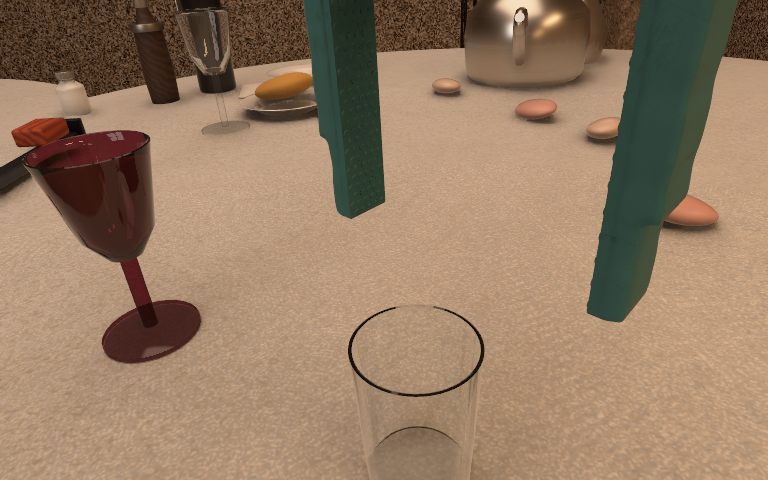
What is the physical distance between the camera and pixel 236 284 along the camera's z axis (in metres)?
0.47

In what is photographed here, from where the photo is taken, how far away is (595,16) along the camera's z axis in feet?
4.02

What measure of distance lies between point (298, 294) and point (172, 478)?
7.39 inches

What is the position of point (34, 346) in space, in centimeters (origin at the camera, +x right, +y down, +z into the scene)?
(-28.3, 8.6, 40.8)

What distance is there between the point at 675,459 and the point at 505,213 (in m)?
0.32

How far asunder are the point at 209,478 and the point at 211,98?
3.322 feet

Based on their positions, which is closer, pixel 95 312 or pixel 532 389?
pixel 532 389

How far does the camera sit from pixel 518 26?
0.94m

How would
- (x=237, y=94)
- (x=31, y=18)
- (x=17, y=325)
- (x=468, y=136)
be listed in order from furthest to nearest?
(x=31, y=18) > (x=237, y=94) > (x=468, y=136) > (x=17, y=325)

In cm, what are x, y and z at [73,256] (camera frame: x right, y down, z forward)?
(-33.0, 1.8, 53.5)

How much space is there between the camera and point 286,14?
4.09 m

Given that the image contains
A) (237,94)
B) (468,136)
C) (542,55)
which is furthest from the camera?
(237,94)

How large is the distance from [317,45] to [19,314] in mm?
413

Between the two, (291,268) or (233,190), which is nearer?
(291,268)

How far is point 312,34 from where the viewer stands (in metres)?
0.20

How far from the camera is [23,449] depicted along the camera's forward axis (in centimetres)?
31.9

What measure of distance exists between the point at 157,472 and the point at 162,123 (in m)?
0.83

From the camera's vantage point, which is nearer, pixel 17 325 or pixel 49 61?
pixel 17 325

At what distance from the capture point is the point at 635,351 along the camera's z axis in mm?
367

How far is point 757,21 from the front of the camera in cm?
338.2

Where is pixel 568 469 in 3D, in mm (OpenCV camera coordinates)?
(105, 131, 287)

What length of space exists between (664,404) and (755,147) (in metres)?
0.57

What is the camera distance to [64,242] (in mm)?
564
